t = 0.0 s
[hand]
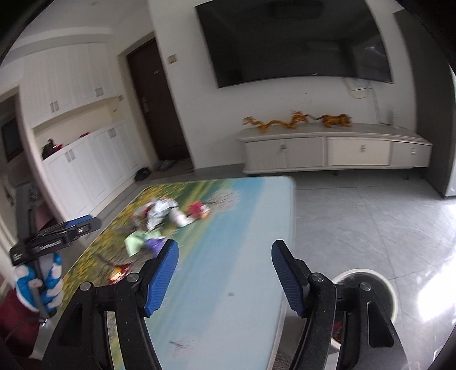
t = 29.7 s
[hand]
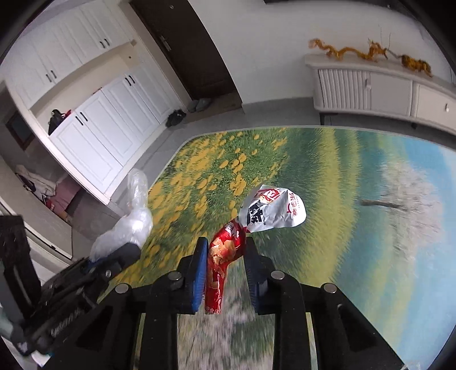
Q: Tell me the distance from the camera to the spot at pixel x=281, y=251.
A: 0.15 meters
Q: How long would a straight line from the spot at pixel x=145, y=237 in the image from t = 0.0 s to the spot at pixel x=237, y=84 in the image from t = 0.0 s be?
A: 1.30 meters
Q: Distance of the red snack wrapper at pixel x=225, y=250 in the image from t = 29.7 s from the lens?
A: 0.11 meters
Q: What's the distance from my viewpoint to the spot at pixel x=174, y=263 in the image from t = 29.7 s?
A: 0.19 meters
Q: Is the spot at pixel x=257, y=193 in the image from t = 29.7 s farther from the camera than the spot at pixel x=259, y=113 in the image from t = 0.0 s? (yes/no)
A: No
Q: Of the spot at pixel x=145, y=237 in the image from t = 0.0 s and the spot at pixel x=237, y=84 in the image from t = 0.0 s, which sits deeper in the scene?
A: The spot at pixel x=237, y=84 in the image from t = 0.0 s
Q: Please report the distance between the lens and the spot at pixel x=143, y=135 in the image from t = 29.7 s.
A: 1.78 meters
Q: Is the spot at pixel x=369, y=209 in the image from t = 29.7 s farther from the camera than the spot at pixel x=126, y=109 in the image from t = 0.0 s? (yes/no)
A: No
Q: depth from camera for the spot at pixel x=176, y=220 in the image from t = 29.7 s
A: 0.23 meters
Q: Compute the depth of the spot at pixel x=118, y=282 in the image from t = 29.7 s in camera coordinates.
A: 0.20 meters
